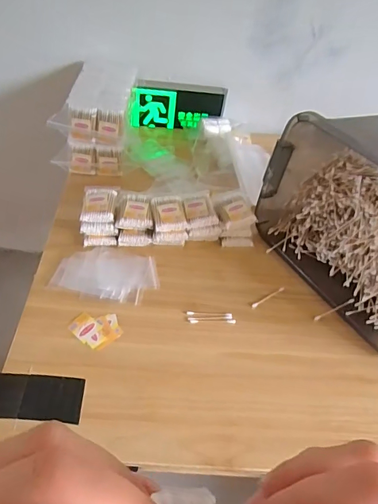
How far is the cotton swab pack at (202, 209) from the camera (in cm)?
73.6
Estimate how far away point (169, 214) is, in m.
0.72
